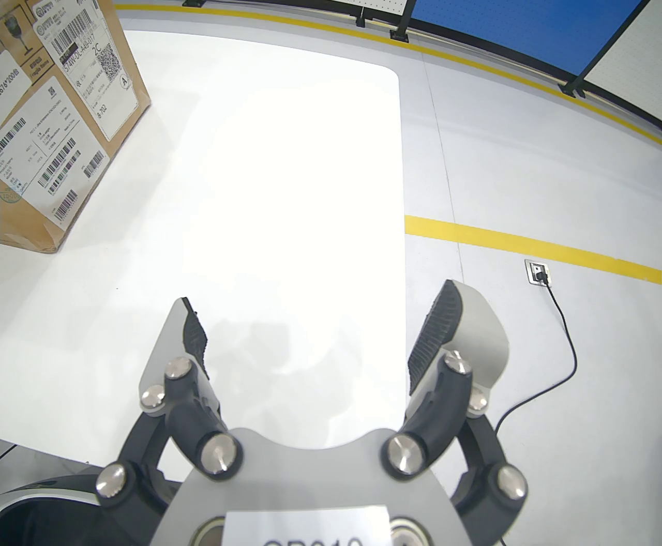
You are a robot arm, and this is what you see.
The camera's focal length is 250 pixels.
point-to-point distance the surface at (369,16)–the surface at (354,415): 249.4 cm
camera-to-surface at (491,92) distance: 161.5 cm
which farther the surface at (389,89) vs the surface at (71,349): the surface at (389,89)
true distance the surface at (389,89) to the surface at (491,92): 187.1 cm
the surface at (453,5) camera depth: 154.1 cm
